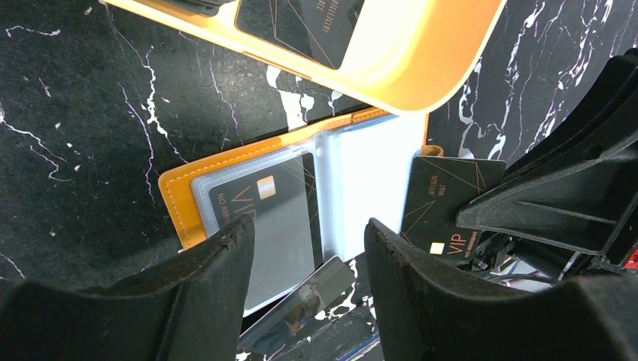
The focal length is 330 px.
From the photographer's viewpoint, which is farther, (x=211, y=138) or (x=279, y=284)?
(x=279, y=284)

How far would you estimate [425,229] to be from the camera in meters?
0.22

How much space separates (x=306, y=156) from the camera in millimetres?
161

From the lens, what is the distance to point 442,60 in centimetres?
15.5

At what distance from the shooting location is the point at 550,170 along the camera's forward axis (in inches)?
6.96

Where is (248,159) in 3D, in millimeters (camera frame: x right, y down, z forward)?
(-30, -11, 151)

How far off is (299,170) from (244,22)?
0.07 meters

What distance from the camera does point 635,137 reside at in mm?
150

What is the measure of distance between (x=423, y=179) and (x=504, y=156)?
0.14 meters

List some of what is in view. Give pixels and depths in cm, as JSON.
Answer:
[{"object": "orange-brown card holder", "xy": [179, 201], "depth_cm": 14.5}]

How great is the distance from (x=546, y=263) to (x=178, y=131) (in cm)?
40.1

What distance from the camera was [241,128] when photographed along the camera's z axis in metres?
0.15

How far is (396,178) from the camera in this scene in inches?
7.83

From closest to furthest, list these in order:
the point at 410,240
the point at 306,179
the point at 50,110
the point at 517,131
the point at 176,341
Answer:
the point at 176,341 → the point at 50,110 → the point at 306,179 → the point at 410,240 → the point at 517,131

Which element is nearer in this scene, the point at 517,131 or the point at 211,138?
the point at 211,138

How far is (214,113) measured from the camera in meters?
0.14

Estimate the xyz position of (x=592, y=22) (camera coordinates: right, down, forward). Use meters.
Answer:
(0.239, -0.137, 0.275)
